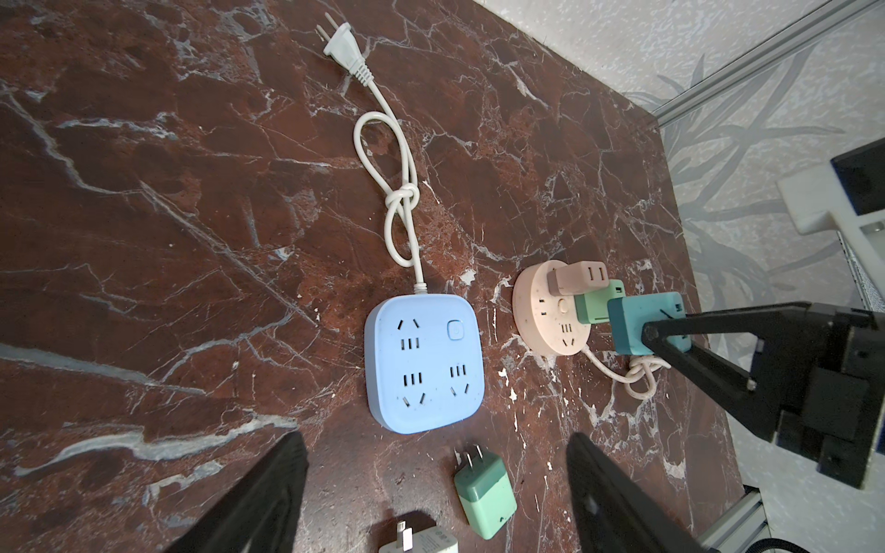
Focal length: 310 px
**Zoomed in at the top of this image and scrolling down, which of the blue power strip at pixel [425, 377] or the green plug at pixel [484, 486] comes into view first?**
the blue power strip

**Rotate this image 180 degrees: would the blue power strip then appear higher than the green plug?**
no

